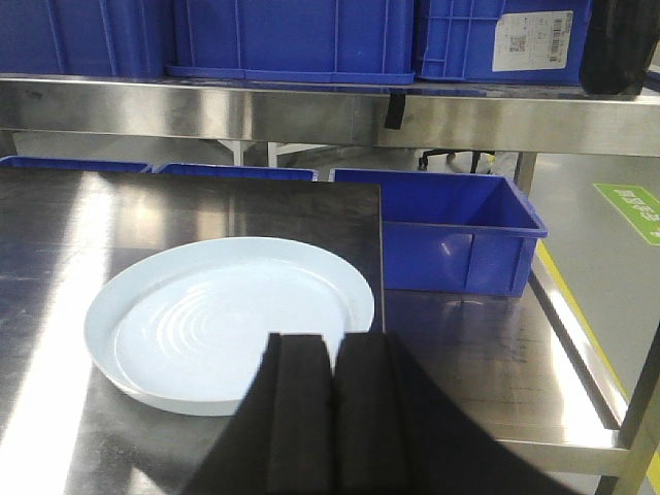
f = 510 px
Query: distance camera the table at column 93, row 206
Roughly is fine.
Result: Approximately 52 centimeters.
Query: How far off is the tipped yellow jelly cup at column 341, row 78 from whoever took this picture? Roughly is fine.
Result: Not visible.
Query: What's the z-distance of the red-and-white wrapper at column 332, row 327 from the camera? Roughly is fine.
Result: Not in the image.
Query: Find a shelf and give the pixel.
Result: column 259, row 109
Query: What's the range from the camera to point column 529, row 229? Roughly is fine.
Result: Approximately 110 centimeters.
